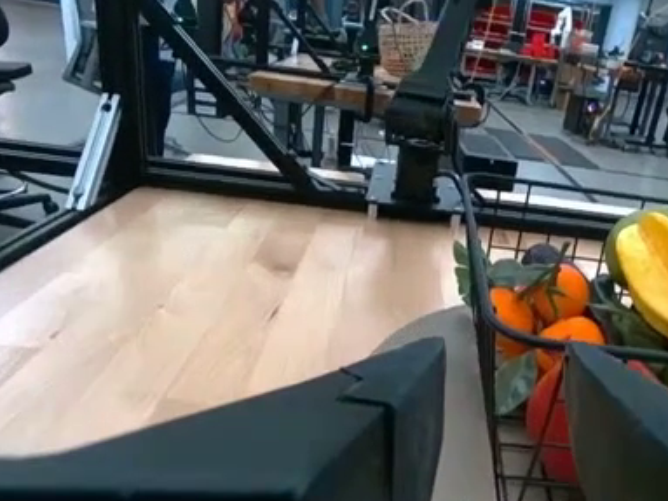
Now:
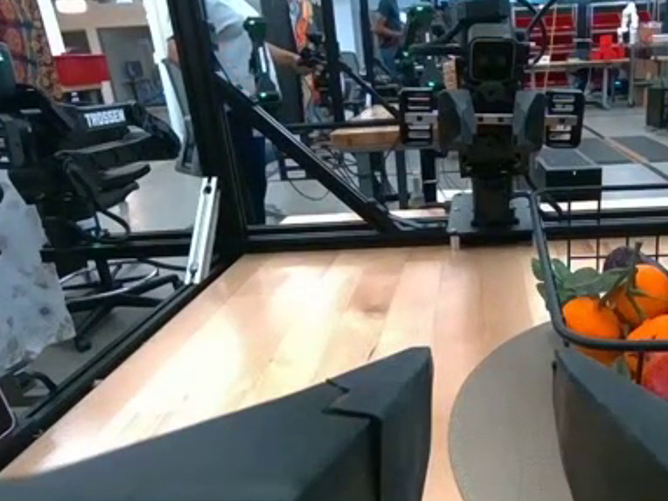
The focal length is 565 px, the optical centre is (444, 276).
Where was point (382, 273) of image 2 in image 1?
[292, 231]
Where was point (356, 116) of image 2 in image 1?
[280, 61]
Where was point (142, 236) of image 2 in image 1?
[13, 145]
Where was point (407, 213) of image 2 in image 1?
[324, 173]
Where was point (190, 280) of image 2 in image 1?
[73, 204]
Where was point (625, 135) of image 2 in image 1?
[542, 134]
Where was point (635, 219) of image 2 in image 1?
[555, 218]
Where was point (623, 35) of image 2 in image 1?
[555, 37]
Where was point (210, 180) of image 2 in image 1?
[110, 97]
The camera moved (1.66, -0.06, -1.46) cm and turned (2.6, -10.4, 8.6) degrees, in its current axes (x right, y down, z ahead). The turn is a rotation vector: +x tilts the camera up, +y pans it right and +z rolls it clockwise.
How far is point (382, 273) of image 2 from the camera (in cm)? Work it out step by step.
Match in image 1: (292, 231)
Lens distortion: small
With the camera's turn undone = (292, 231) rotated by (-2.6, 10.4, -8.6) degrees = (395, 273)
Shift in x = 395 - 382 = 13 px
Pixels from centre = 395 - 444 = -49 px
Depth = (focal length · move right - pixels from centre · move ahead) / shift = (565 · 1.66 - (-49) · (-1.46)) / 13 = (937.9 - 71.54) / 13 = 866.36 / 13 = 66.6 cm
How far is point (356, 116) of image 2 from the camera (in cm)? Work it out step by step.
Match in image 1: (280, 61)
Lens distortion: small
With the camera's turn undone = (280, 61) rotated by (-2.6, 10.4, -8.6) degrees = (362, 115)
Shift in x = 362 - 356 = 6 px, too small to triangulate
Depth ≈ 206.7 cm
